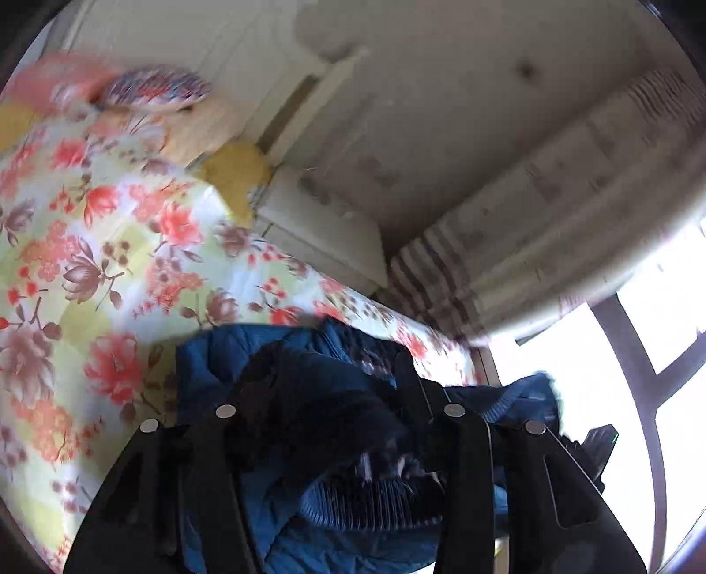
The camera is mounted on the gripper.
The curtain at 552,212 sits 74.8 centimetres from the camera.
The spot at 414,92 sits 78.4 centimetres from the camera.
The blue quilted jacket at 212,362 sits 27.3 centimetres from the camera.
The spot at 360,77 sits 74.0 centimetres from the camera.
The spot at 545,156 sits 73.4 centimetres from the camera.
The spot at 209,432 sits 6.7 centimetres from the camera.
